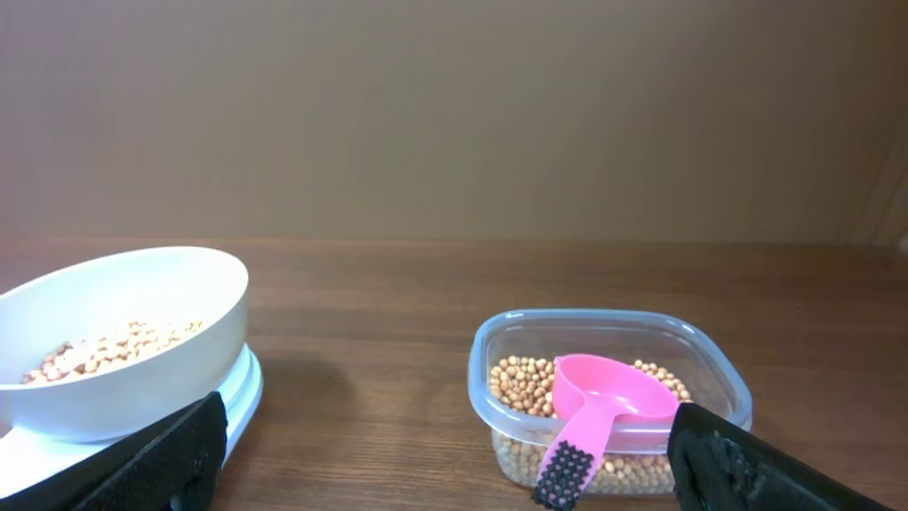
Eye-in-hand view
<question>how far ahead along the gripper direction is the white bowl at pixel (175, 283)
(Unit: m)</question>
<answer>0.262m.</answer>
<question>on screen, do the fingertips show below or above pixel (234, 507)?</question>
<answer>Above.</answer>
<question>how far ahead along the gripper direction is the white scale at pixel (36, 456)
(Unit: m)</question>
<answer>0.129m.</answer>
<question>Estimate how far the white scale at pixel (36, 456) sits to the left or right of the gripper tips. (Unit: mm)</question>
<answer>Left: 253mm.</answer>
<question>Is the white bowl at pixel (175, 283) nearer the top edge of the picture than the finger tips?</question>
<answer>Yes.</answer>
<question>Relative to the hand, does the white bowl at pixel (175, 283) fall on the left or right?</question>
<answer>Left.</answer>
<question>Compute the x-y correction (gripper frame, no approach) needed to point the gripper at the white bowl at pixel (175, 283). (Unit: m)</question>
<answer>Left: 0.229m and down: 0.108m.</answer>
